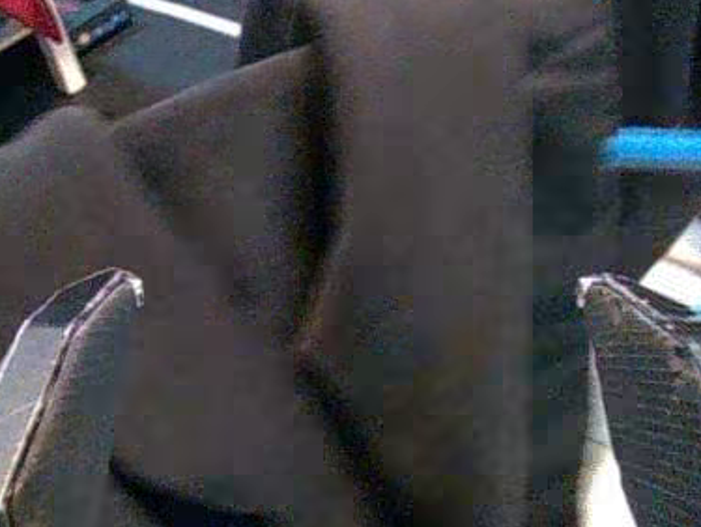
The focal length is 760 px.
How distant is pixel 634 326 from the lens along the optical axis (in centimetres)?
9.9

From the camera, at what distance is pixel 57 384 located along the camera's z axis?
7.8cm

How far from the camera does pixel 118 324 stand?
0.325 ft

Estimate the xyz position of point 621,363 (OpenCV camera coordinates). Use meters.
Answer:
(0.035, 0.013, 0.102)

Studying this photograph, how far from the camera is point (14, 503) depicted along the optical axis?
2.65 inches

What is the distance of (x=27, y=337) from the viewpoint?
8.7 centimetres

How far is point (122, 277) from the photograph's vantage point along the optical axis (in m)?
0.104

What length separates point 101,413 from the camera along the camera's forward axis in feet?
0.302

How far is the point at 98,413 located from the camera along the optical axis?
0.296ft

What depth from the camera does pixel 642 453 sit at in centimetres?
9.4
